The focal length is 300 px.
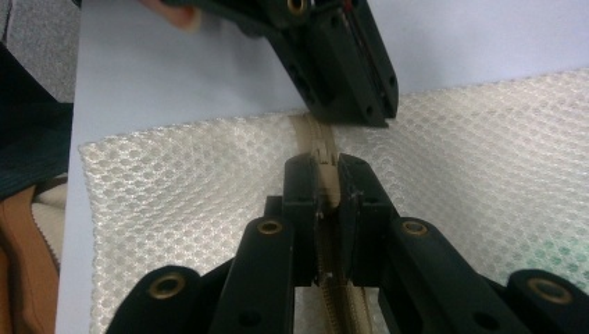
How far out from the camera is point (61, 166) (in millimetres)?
224

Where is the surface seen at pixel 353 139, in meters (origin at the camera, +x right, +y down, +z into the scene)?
(0.022, -0.010, 0.110)

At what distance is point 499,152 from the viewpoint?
11.6cm

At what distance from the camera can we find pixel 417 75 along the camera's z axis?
0.130m

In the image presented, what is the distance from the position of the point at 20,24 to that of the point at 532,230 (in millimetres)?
1283

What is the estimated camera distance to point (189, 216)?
109 mm

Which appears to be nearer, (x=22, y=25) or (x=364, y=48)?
(x=364, y=48)

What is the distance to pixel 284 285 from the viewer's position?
0.169ft

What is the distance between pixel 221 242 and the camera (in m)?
0.101

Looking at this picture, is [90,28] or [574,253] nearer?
[574,253]

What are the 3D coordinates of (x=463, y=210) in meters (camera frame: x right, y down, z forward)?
(0.062, 0.016, 0.111)

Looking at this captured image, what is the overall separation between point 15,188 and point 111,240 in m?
0.140

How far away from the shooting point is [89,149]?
0.363 ft

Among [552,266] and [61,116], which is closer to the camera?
[552,266]

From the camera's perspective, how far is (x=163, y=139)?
4.51 inches

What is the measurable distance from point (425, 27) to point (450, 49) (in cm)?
1.6

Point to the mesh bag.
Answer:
(486, 152)

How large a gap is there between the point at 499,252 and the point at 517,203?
2.0cm
